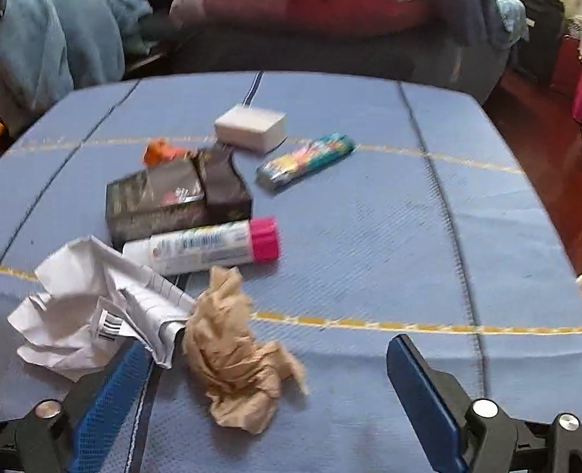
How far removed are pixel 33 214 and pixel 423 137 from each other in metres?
0.345

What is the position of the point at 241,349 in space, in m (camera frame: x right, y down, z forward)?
(-0.018, 0.043, 0.122)

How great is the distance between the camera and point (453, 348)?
150 millimetres

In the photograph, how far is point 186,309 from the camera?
0.458 ft

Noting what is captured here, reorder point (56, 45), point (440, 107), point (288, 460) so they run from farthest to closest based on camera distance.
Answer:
point (56, 45)
point (440, 107)
point (288, 460)

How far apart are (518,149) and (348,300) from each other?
4.797 ft

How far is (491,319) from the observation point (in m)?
0.159

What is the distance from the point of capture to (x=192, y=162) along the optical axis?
0.208m

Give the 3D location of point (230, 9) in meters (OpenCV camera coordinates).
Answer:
(-0.103, -0.425, 0.510)

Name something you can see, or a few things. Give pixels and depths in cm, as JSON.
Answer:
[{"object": "white box", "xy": [250, 126], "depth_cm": 24.6}, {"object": "dark box", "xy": [177, 195], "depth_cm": 18.9}, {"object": "orange scrap", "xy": [160, 151], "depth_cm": 22.2}, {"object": "colourful wrapper", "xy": [305, 160], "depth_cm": 23.1}, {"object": "crumpled brown paper", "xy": [237, 347], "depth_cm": 12.1}]

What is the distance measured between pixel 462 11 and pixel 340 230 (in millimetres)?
403

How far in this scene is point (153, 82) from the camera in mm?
371

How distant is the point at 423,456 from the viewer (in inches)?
4.57

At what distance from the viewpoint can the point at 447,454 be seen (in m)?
0.063

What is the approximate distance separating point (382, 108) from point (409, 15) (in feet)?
0.684

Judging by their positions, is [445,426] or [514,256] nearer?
[445,426]

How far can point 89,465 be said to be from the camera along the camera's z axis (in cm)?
5.5

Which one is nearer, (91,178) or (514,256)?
(514,256)
